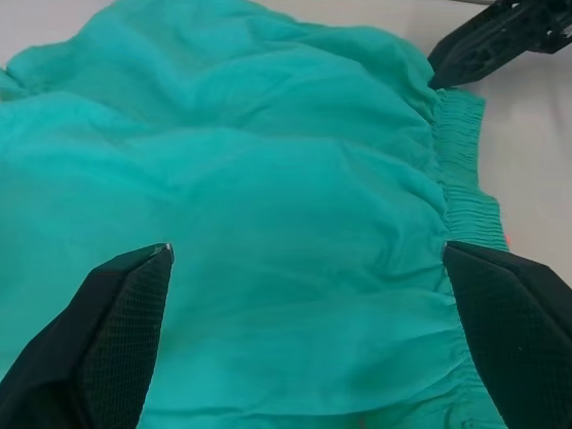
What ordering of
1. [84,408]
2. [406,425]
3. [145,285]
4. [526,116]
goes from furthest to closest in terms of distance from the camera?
[526,116] > [406,425] > [145,285] > [84,408]

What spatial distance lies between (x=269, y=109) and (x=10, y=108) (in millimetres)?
167

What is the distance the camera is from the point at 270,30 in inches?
12.34

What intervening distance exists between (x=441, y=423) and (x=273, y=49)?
257mm

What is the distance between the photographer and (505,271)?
7.7 cm

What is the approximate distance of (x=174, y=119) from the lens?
10.48 inches

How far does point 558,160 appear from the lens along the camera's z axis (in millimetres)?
253

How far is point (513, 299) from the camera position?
7.4 centimetres

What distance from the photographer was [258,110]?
269 millimetres

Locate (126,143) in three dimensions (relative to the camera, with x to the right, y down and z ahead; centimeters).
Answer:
(-9.3, -4.2, 23.4)

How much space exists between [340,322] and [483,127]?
18.2cm

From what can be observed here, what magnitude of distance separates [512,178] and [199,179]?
0.185 m

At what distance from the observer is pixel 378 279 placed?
0.611ft

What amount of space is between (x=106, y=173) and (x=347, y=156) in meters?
0.137

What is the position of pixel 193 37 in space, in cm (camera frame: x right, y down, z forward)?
(-7.3, -13.9, 31.4)

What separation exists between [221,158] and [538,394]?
18.5 cm

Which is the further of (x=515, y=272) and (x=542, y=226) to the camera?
(x=542, y=226)

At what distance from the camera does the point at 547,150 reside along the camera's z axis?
25.9 centimetres

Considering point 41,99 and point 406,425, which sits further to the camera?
point 41,99

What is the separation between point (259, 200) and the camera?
21.5cm

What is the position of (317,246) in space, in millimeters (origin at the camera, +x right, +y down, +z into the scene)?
(15, 16, 197)

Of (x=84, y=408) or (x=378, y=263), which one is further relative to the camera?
(x=378, y=263)

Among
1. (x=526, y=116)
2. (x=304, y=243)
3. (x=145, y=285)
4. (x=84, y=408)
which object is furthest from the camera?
(x=526, y=116)
